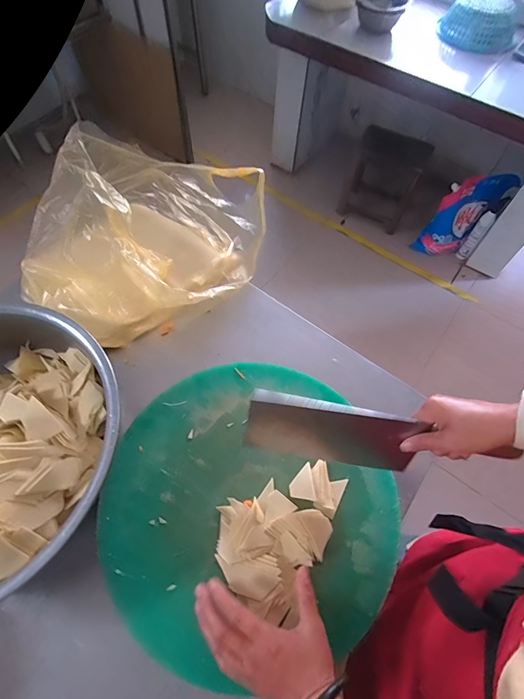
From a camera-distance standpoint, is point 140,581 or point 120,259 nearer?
point 140,581

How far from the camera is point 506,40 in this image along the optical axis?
4.975 feet

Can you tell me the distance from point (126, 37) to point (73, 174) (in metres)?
1.706

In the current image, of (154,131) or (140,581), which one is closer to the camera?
(140,581)

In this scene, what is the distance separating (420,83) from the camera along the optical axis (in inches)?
48.49

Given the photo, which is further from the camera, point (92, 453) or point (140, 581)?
point (92, 453)

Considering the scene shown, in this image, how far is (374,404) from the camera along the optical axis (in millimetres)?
622

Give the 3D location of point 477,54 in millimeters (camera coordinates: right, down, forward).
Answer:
(892, -1218, 1459)

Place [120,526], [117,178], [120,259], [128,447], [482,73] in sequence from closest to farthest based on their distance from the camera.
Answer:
[120,526] → [128,447] → [120,259] → [117,178] → [482,73]

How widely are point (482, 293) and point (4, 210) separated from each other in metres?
2.557

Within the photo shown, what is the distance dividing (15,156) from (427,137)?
7.114 ft

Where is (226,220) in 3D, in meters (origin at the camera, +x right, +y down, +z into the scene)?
(-0.077, -0.280, 0.763)

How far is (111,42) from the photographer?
70.91 inches

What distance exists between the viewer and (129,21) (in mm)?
1654

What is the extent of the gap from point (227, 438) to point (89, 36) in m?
2.370

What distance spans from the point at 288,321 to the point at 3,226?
6.450ft

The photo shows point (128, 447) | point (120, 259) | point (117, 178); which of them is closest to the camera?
point (128, 447)

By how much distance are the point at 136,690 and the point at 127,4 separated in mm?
2353

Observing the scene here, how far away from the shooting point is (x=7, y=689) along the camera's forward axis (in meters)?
0.413

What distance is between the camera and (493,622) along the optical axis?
0.333 m

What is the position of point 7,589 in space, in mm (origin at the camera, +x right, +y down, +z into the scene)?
(-256, 241, 352)

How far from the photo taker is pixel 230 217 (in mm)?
761

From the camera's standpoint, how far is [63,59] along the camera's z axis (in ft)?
6.425
